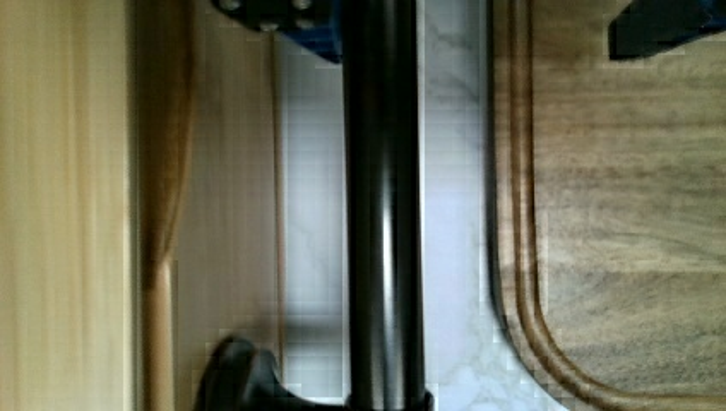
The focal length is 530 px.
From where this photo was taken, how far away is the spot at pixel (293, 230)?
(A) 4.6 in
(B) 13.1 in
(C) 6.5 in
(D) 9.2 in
D
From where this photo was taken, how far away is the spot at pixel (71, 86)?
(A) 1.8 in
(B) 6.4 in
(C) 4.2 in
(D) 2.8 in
C
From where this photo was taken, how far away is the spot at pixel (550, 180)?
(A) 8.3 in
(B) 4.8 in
A
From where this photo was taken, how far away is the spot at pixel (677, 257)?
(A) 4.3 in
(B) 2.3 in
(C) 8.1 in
C
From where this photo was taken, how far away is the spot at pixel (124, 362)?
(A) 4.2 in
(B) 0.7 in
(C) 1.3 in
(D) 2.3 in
A
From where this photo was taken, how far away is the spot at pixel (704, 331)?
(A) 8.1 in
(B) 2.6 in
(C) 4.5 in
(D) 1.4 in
A
